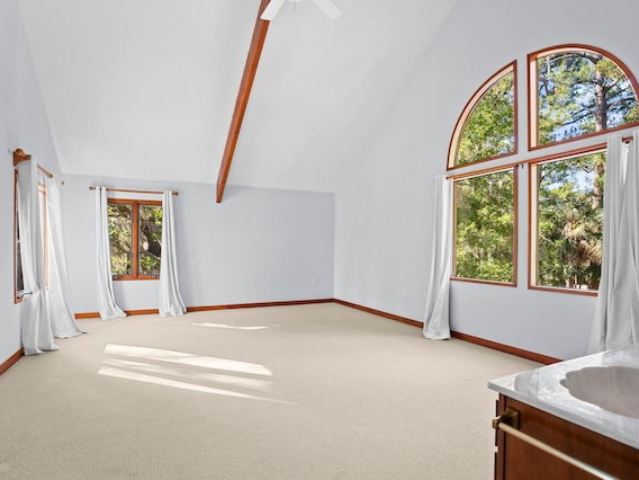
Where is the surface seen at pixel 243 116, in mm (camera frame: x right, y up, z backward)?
(-1080, 1756, -5916)

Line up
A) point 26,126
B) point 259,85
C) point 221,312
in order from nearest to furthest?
1. point 26,126
2. point 259,85
3. point 221,312

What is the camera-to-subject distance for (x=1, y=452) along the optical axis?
238 centimetres

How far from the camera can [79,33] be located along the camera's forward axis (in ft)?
15.3

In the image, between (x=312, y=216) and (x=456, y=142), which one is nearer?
(x=456, y=142)

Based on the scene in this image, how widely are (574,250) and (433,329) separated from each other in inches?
74.5

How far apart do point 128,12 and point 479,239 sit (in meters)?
4.79

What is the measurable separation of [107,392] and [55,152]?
4179mm

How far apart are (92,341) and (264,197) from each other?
12.5ft

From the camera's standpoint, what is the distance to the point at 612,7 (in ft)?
11.9

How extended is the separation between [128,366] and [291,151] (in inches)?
170

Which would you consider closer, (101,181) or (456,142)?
(456,142)

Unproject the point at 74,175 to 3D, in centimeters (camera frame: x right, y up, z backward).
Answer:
(-375, 99, -638)

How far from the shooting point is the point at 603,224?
3633mm

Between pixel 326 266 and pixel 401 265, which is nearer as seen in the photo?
pixel 401 265

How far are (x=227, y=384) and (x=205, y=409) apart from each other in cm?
52

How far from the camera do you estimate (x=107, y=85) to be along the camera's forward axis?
17.4 feet

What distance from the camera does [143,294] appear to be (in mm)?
6770

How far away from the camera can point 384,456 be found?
2334mm

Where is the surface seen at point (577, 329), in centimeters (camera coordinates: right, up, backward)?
(238, -82, -382)

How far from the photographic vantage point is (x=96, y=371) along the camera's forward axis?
152 inches

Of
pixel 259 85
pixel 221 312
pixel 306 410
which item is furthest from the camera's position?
pixel 221 312

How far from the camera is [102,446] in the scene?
2427 millimetres
